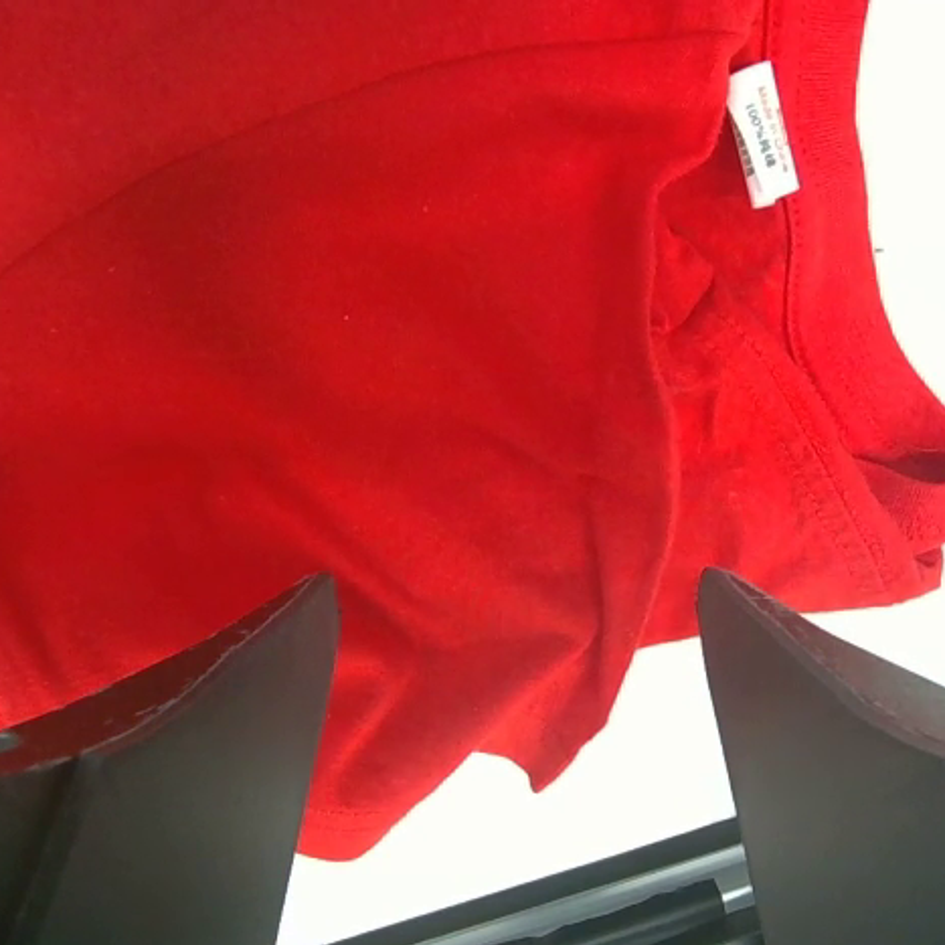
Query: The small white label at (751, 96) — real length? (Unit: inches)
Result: 1.0 in
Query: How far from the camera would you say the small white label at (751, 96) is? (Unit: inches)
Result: 6.1 in
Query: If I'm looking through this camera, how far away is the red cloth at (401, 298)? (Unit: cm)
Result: 16.6 cm
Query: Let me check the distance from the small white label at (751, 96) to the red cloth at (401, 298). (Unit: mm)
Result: 81 mm
